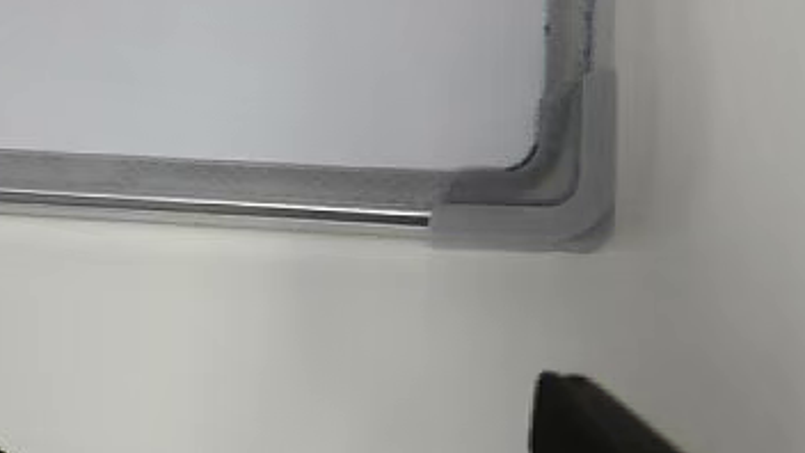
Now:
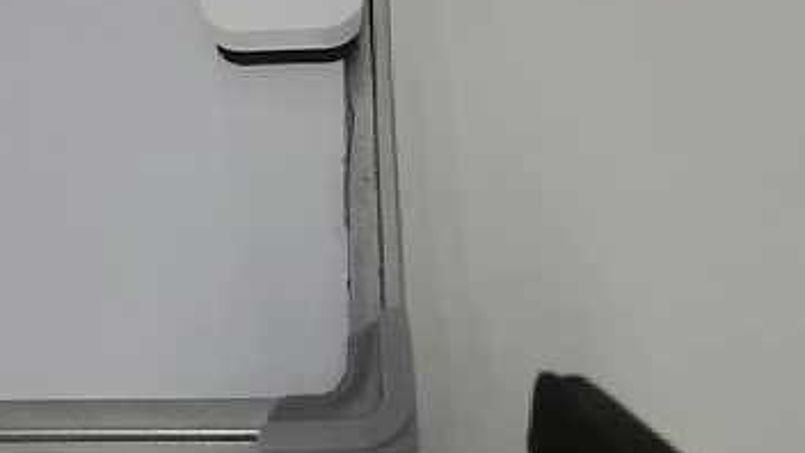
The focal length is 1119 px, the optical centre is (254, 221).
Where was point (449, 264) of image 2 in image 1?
[672, 3]
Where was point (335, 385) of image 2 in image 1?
[521, 159]
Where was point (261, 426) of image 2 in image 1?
[434, 208]
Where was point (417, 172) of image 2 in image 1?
out of view
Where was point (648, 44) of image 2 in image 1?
out of view
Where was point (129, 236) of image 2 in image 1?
out of view
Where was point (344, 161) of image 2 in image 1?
out of view
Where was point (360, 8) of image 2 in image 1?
out of view
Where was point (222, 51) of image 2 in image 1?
out of view
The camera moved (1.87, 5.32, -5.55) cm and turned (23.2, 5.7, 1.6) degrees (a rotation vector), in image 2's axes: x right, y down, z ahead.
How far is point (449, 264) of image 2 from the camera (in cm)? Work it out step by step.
Match in image 1: (672, 3)
Lens distortion: small
Corrected for the turn = (672, 3) rotated by (-23.2, -5.7, -1.6) degrees = (549, 453)
Parallax in y = 453 − 264 = 189 px
Pixels from centre = 453 − 221 = 232 px
Depth = (focal length × move down − pixels from centre × move ahead) / parallax = (1119 × 5.32 − 232 × (-5.55)) / 189 = (5953.08 − (-1287.6)) / 189 = 7240.68 / 189 = 38.3 cm
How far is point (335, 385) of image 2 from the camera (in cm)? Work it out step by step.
Match in image 1: (521, 159)
Lens distortion: small
Corrected for the turn = (521, 159) rotated by (-23.2, -5.7, -1.6) degrees = (421, 619)
Parallax in y = 619 − 385 = 234 px
Pixels from centre = 619 − 221 = 398 px
Depth = (focal length × move down − pixels from centre × move ahead) / parallax = (1119 × 5.32 − 398 × (-5.55)) / 234 = (5953.08 − (-2208.9)) / 234 = 8161.98 / 234 = 34.9 cm
